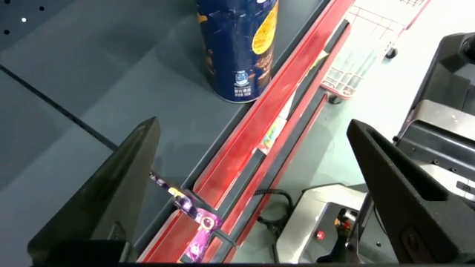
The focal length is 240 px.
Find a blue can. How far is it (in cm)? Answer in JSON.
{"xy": [238, 21], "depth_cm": 17.5}
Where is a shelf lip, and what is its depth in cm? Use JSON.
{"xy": [233, 156], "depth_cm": 24.6}
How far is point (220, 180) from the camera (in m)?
0.24
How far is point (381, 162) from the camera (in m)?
0.10
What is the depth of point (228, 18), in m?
0.17
